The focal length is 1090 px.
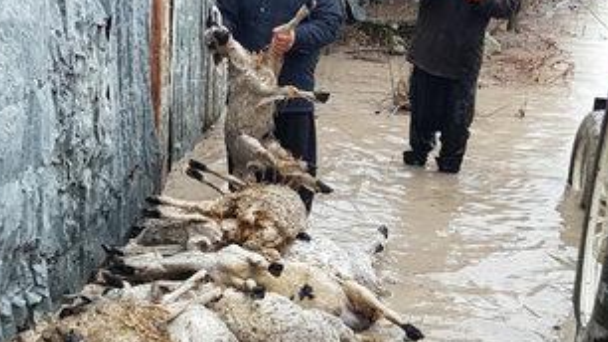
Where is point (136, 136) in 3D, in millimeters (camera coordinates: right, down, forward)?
(-929, -194, 6009)

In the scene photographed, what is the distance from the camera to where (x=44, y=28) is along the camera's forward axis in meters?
4.31

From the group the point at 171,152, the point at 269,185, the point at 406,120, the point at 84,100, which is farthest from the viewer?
the point at 406,120

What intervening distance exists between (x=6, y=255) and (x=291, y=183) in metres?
2.36

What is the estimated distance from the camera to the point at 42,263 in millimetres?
4465

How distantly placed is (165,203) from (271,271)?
764mm

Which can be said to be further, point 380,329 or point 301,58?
point 301,58

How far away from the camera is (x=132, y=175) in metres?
5.93

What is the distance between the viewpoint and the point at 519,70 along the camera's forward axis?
12.7 m

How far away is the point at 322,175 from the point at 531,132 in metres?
2.72

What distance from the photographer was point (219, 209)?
18.1 ft

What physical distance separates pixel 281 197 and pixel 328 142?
362 cm

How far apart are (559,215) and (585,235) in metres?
2.38

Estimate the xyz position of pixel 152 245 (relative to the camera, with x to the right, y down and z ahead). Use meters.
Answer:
(-0.78, 0.38, 5.58)

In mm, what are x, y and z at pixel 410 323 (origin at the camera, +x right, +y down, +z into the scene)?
(496, 715, 5189)

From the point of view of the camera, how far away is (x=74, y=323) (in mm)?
3913

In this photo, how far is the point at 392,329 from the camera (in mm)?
5171

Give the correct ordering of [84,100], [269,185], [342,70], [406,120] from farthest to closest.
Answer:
[342,70] → [406,120] → [269,185] → [84,100]

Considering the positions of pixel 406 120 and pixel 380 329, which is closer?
pixel 380 329

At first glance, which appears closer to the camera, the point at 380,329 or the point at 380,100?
the point at 380,329

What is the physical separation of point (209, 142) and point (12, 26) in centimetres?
481

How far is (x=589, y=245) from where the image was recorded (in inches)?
204

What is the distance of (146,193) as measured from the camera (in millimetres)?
6248
